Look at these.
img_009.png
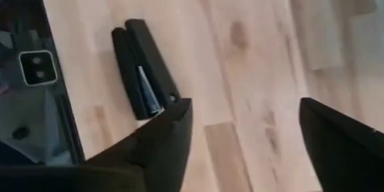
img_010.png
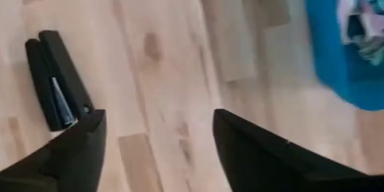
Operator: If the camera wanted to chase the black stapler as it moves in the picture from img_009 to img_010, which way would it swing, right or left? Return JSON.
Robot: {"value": "left"}
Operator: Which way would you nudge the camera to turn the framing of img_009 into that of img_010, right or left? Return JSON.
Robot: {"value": "right"}
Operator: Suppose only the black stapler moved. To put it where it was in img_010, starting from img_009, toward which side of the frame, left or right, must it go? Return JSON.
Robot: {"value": "left"}
